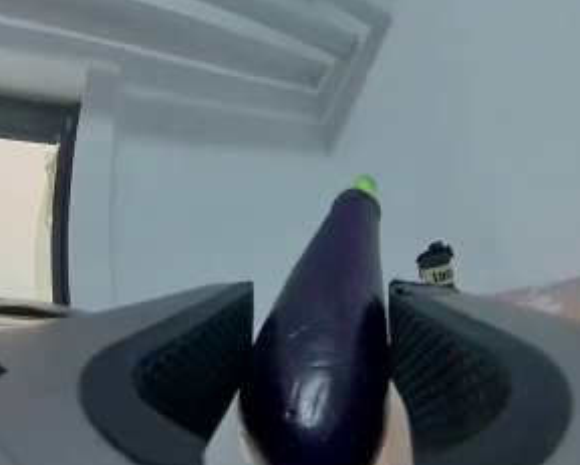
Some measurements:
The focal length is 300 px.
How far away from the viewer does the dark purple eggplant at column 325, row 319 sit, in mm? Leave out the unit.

111

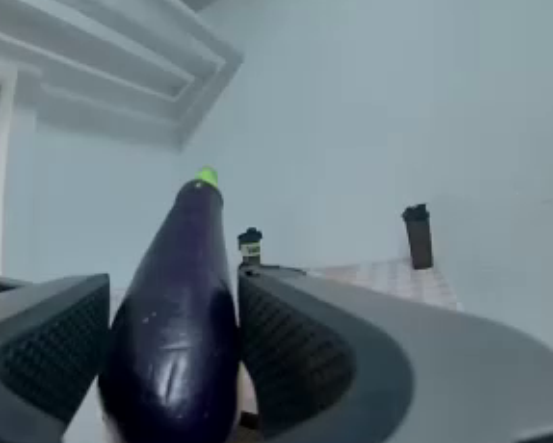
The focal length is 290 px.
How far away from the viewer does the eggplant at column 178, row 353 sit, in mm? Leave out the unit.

98

